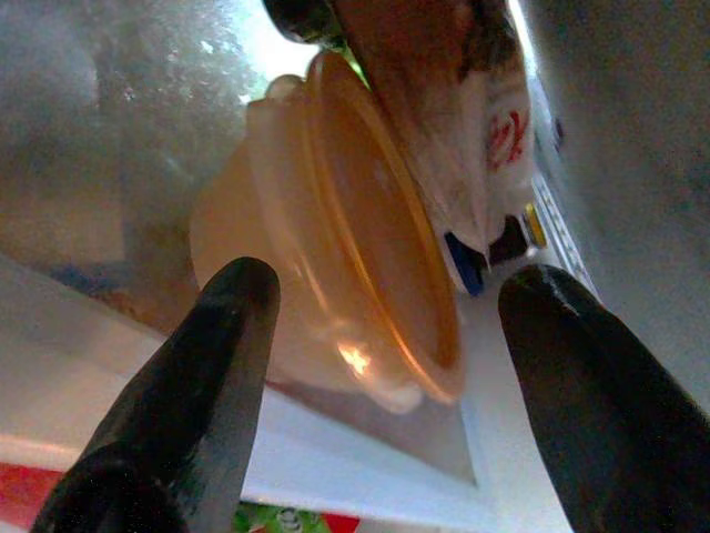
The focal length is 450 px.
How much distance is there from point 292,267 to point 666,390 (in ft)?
0.33

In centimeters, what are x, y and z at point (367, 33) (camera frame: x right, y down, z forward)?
(0.4, -11.6, 22.6)

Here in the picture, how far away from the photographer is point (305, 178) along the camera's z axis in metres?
0.13

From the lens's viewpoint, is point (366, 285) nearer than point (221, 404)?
No

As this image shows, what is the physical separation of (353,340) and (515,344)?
0.197 ft

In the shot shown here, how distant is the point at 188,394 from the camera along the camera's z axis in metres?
0.06

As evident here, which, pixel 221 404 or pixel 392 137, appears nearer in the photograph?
pixel 221 404

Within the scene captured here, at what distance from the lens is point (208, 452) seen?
0.06m

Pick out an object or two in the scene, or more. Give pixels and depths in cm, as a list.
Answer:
- translucent orange plastic tub (321, 267): 13.6 cm

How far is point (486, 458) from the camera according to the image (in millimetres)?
428

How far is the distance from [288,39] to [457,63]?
0.12 meters

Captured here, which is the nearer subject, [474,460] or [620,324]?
[620,324]

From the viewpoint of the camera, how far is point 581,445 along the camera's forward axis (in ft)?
0.23

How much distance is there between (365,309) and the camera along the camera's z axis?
0.467 feet

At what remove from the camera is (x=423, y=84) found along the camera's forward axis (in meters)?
0.24

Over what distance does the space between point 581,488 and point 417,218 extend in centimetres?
20.6

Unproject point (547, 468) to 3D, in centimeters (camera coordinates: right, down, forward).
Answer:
(3.4, 3.7, 8.1)

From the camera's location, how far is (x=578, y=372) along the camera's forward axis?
71 mm
